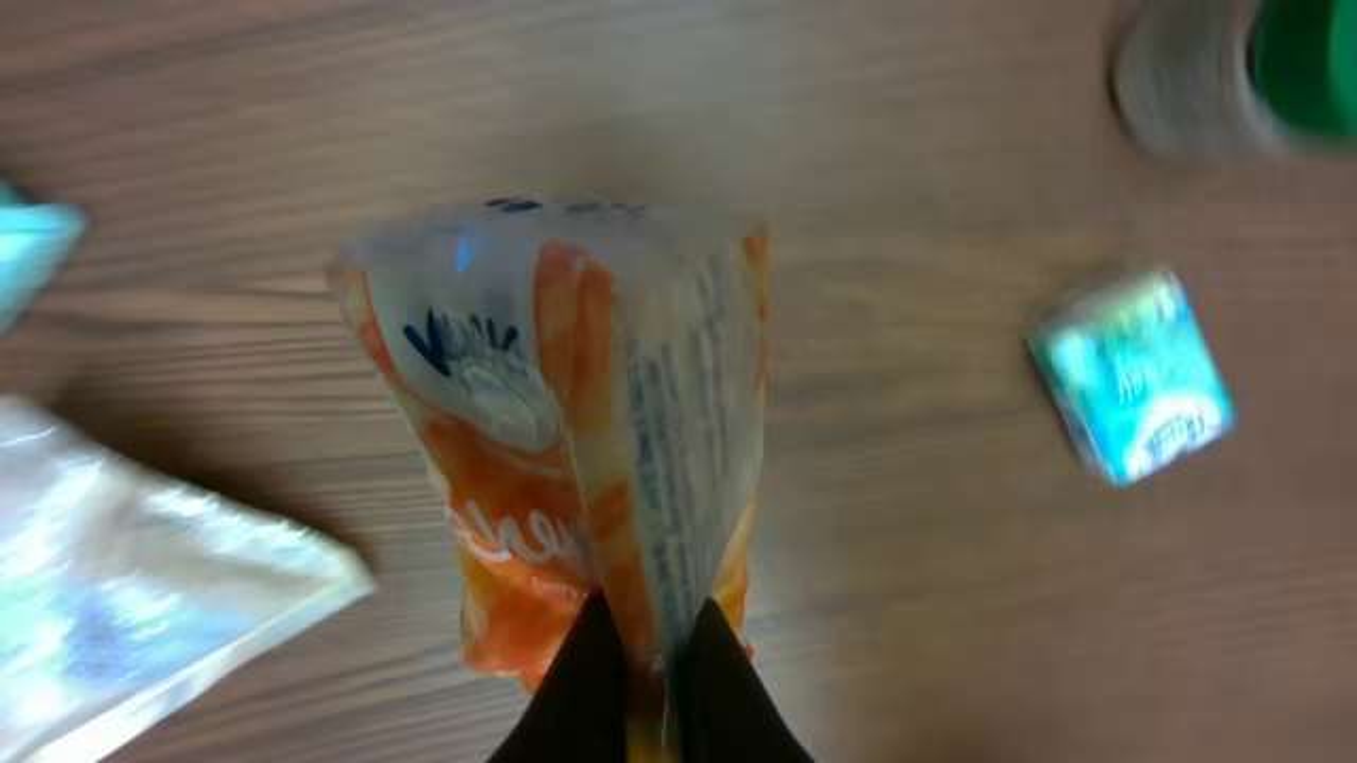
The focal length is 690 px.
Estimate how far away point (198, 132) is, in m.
0.236
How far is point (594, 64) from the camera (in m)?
0.240
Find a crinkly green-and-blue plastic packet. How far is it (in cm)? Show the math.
Pixel: (1118, 348)
Edge pixels: (1095, 294), (1172, 461)
Size in the image = √((1172 - 1095)² + (461 - 294)²) = 184 px
Physical size ≈ 7.6 cm
Depth = focal length × physical size / size in the image = 690 × 7.6 / 184 = 28.5 cm
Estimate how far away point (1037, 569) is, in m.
0.323
